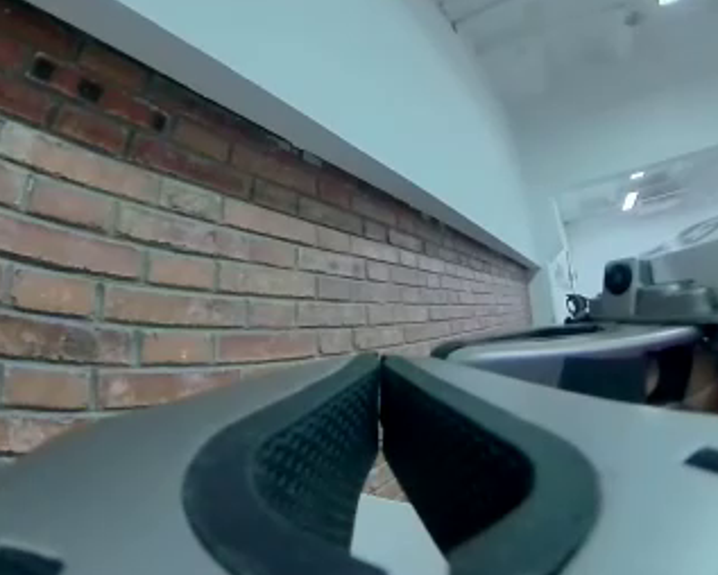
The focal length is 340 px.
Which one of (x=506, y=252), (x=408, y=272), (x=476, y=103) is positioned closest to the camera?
(x=408, y=272)

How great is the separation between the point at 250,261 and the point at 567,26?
9.611 feet

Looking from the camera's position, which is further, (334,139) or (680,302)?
(334,139)

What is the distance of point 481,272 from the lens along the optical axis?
180.4 centimetres

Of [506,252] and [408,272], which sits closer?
[408,272]

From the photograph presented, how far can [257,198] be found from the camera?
0.640 meters

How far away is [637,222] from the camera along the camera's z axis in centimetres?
369.8

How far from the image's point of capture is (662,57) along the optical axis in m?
2.000

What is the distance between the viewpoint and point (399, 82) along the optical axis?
35.98 inches

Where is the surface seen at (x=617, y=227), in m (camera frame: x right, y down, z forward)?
(3.421, -0.613, 3.840)

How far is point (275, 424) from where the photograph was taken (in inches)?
3.27

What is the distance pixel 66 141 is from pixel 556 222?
3.362m

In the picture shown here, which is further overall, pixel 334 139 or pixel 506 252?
pixel 506 252

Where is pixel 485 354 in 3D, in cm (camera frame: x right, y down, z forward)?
(4.1, 2.3, 11.2)

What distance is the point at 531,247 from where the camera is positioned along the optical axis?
8.292 ft

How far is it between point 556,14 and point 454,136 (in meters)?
1.795

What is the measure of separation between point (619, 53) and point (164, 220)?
11.812ft

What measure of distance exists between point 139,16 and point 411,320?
102.1cm

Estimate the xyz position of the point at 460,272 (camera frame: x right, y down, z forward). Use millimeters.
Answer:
(464, -56, 1542)

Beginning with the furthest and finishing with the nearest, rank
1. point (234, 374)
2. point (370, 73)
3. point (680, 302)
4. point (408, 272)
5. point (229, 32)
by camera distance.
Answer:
point (408, 272) > point (370, 73) > point (234, 374) > point (229, 32) > point (680, 302)

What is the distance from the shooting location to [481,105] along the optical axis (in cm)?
190.1

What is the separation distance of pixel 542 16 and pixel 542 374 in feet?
9.616

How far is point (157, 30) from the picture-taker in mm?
336
